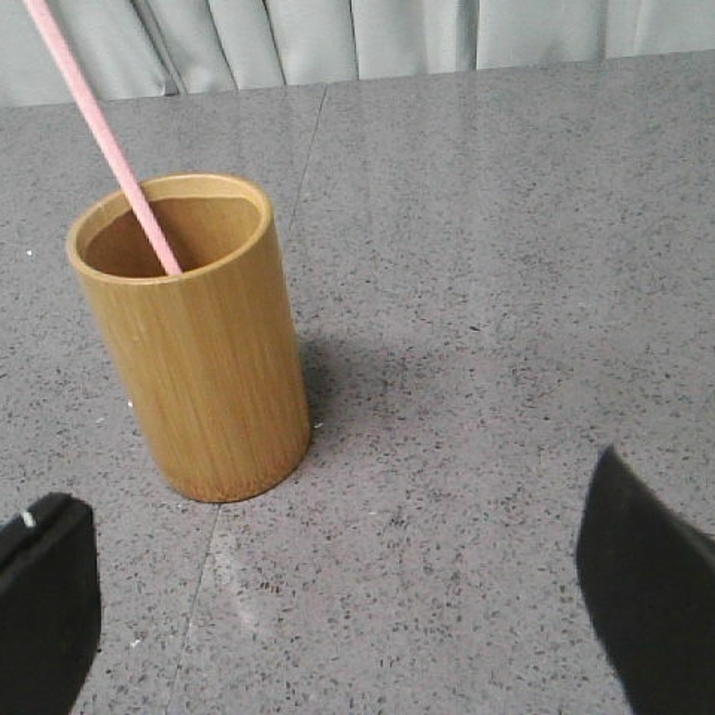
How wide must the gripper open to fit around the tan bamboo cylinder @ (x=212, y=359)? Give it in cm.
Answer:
7.4
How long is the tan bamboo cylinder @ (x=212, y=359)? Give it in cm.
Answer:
14.9
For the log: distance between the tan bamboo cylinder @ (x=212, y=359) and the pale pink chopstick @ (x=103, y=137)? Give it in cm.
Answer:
10.3
